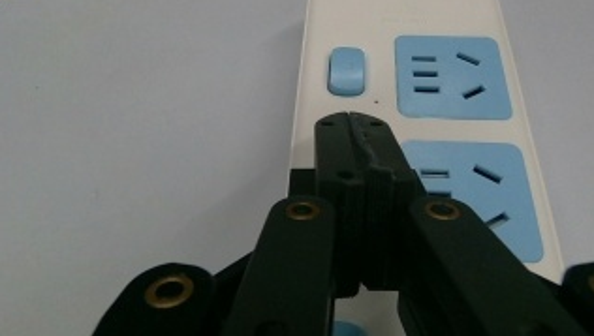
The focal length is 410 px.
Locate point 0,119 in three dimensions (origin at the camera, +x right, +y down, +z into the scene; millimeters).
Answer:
(-120, -20, 171)

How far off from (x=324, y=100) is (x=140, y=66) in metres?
0.096

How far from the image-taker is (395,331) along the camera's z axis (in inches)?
3.46

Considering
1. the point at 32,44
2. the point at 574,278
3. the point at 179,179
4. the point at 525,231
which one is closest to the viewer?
the point at 574,278

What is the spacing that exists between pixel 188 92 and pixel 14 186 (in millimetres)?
72

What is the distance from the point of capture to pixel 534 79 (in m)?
0.159

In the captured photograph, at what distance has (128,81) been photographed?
17.5cm

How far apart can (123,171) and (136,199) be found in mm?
14

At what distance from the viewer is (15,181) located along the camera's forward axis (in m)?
0.157

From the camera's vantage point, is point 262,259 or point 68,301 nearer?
point 262,259

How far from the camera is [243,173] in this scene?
150mm

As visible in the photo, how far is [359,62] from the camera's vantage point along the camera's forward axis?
12.9 cm

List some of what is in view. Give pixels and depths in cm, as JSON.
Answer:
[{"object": "power strip", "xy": [446, 14], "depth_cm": 13.9}, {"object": "blue switch", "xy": [344, 70], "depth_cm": 12.8}]

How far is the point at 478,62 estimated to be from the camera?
12.8 cm

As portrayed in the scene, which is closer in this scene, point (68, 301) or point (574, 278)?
point (574, 278)

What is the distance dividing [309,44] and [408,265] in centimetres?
9.0

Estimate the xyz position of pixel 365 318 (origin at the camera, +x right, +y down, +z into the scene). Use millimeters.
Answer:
(14, 31, 84)

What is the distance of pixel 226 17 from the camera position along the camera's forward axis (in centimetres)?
18.9
